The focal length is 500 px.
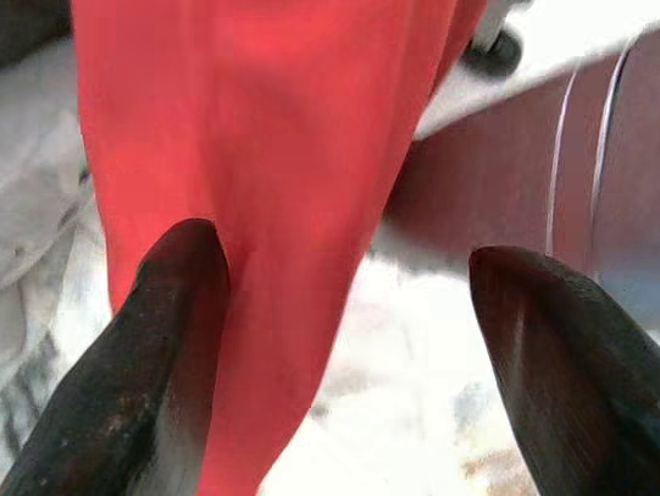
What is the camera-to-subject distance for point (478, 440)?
67.4cm

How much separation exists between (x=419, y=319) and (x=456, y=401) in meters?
0.121

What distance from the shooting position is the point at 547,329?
71mm

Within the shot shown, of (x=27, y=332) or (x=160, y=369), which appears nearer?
(x=160, y=369)

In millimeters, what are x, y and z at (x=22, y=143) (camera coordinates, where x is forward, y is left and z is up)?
(463, 296, 100)

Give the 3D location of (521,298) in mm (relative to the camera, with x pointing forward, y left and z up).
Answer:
(78, -30, -8)

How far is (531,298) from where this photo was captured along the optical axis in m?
0.076

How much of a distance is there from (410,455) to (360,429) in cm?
7.6

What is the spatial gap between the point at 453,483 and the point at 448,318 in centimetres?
22.7

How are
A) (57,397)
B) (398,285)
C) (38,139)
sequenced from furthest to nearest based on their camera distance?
1. (398,285)
2. (38,139)
3. (57,397)

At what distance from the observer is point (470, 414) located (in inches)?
26.41

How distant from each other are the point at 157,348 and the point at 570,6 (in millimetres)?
727

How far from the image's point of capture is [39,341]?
2.273 feet

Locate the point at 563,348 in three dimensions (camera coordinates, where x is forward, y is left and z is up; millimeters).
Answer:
(67, -31, -13)

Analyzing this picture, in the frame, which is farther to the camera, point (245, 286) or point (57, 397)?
point (245, 286)

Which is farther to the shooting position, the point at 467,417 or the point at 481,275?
the point at 467,417

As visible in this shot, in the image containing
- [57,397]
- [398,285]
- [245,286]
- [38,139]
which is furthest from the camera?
[398,285]

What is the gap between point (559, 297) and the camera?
7.4cm

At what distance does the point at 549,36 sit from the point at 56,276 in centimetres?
73.5

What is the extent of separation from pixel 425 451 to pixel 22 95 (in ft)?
2.087

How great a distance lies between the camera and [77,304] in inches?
27.05

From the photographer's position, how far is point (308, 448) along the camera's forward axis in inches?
26.99

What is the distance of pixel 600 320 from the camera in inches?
2.69
